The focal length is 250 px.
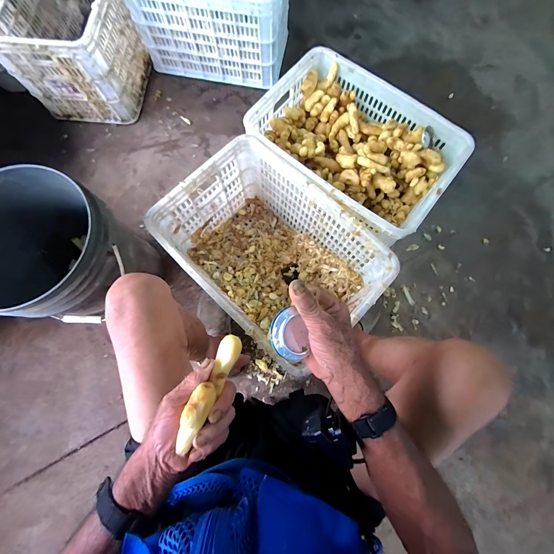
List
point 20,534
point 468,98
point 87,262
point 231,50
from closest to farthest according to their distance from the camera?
point 87,262, point 20,534, point 231,50, point 468,98

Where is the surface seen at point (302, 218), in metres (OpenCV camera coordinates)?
(0.079, -0.179, 0.773)

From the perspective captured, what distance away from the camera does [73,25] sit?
107.3 cm

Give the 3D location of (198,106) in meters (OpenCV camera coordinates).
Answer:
(-0.314, -0.685, 1.015)

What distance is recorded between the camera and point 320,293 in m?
0.318

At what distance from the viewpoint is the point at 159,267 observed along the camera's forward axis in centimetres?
81.6

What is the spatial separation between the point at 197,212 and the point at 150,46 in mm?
781

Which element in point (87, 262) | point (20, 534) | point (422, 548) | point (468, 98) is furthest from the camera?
point (468, 98)

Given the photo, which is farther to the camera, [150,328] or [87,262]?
[87,262]

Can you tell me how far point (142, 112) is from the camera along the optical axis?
3.347 feet

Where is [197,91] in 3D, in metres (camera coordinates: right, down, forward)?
(-0.331, -0.768, 1.046)

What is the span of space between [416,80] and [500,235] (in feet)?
2.397

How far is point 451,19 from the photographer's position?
4.206ft

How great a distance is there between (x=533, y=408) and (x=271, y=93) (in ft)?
4.035

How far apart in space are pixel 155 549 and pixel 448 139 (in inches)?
38.10

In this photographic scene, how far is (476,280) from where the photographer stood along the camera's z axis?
91.4cm

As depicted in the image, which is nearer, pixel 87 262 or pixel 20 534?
pixel 87 262

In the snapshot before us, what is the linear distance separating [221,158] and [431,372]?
638mm

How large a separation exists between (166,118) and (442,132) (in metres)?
0.990

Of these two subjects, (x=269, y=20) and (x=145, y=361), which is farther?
(x=269, y=20)

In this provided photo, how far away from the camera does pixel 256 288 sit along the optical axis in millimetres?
834

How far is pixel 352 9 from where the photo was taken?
1154 millimetres

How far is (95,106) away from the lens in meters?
0.949
